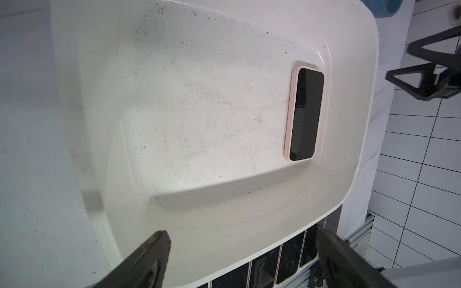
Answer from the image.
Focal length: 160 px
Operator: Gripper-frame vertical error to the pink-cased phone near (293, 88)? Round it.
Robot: Up 5 cm
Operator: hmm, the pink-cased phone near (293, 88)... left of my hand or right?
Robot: Right
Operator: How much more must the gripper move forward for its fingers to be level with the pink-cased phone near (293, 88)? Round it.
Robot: 21 cm
